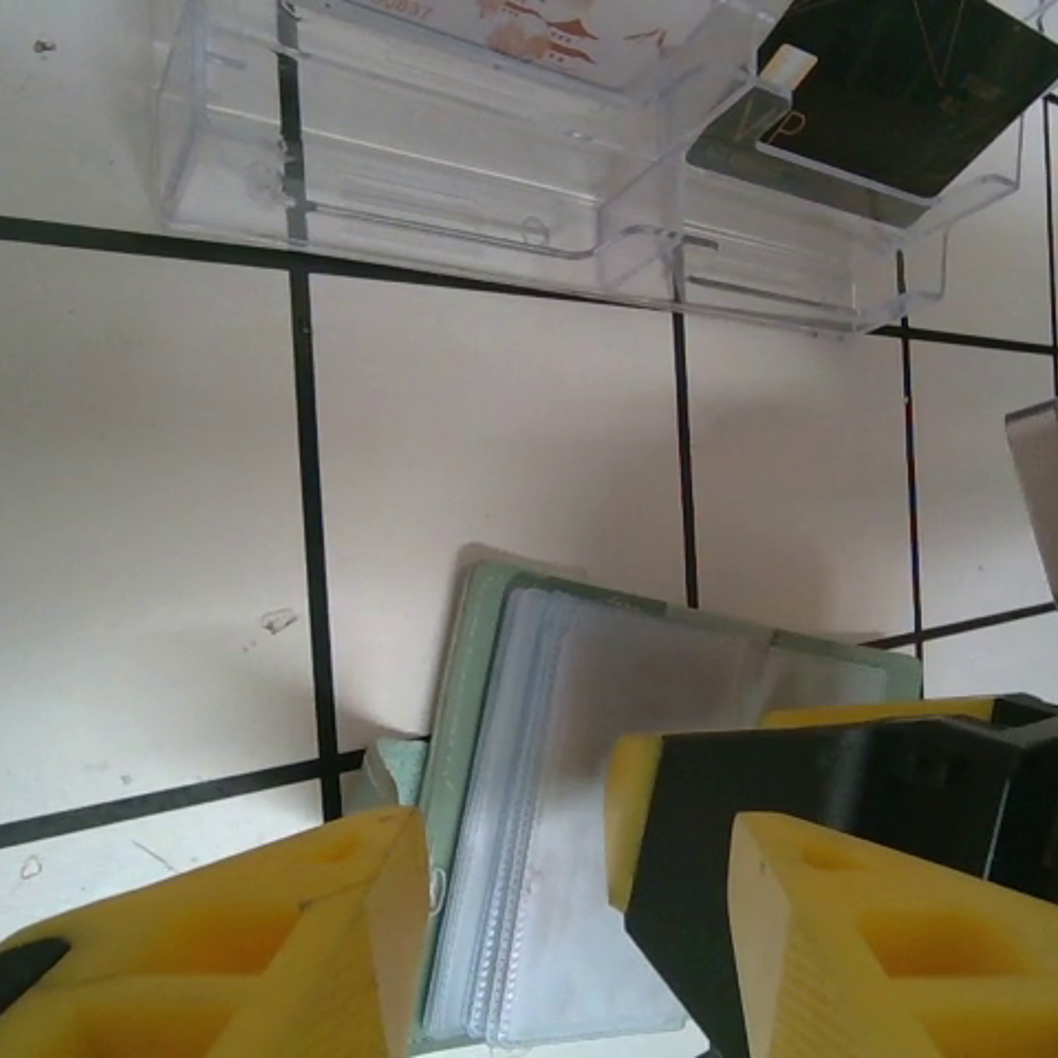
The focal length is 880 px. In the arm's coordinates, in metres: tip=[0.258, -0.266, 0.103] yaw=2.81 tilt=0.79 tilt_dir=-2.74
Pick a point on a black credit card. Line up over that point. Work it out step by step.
Black credit card: at (907, 87)
Going straight down, the gripper lands at: (287, 724)
Error right in the picture: about 0.116 m
Error up in the picture: about 0.137 m
Picture right, in the arm's axes = (cos(yaw), sin(yaw)) = (cos(2.81), sin(2.81)) = (-0.946, 0.326)
Picture up, in the arm's axes = (-sin(yaw), cos(yaw)) = (-0.326, -0.946)
Move = error right * picture right + error up * picture up = 0.116 * (-0.946, 0.326) + 0.137 * (-0.326, -0.946) = (-0.154, -0.092) m
Goal = tip + move = (0.258, -0.266) + (-0.154, -0.092) = (0.104, -0.358) m
Distance to move = sqrt((-0.154)^2 + (-0.092)^2) = 0.179 m
Lined up before moving (within 0.02 m)? 0.179 >= 0.02, so no
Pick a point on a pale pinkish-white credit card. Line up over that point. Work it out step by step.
Pale pinkish-white credit card: at (602, 42)
Going straight down, the gripper lands at: (287, 724)
Error right in the picture: about 0.046 m
Error up in the picture: about 0.132 m
Picture right, in the arm's axes = (cos(yaw), sin(yaw)) = (cos(2.81), sin(2.81)) = (-0.946, 0.326)
Picture up, in the arm's axes = (-sin(yaw), cos(yaw)) = (-0.326, -0.946)
Move = error right * picture right + error up * picture up = 0.046 * (-0.946, 0.326) + 0.132 * (-0.326, -0.946) = (-0.087, -0.110) m
Goal = tip + move = (0.258, -0.266) + (-0.087, -0.110) = (0.171, -0.376) m
Distance to move = sqrt((-0.087)^2 + (-0.110)^2) = 0.140 m
Lined up before moving (within 0.02 m)? 0.140 >= 0.02, so no
